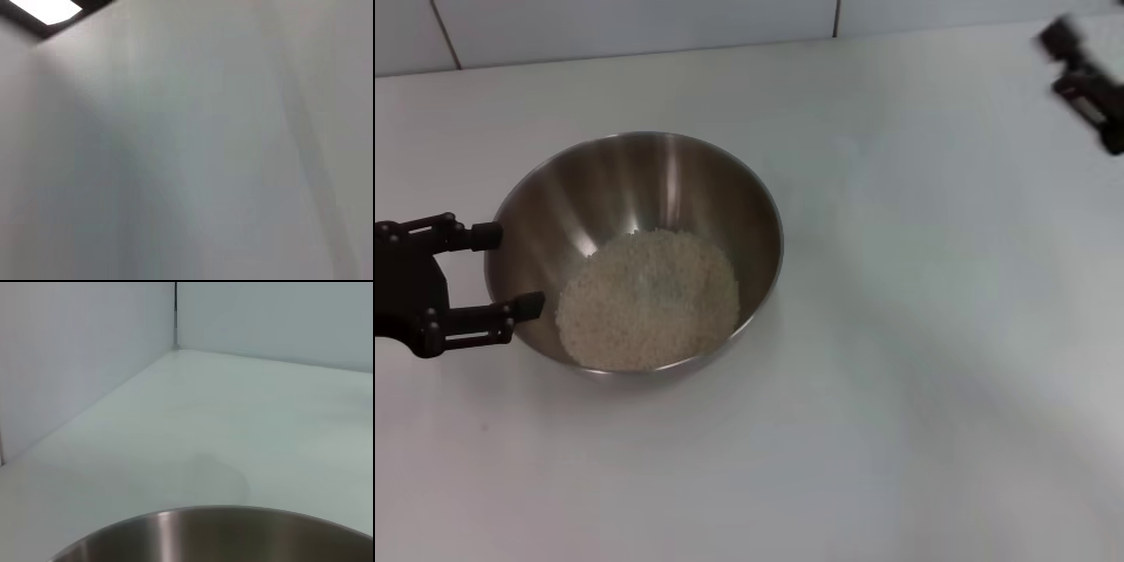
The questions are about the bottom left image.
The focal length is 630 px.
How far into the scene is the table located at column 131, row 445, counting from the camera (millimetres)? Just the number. 642
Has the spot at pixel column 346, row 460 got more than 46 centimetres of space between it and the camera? yes
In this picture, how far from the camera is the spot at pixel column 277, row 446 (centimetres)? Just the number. 64.3
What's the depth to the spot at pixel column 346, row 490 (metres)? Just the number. 0.566
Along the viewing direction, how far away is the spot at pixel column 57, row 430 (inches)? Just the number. 26.4
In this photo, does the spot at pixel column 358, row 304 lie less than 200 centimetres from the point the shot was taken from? yes
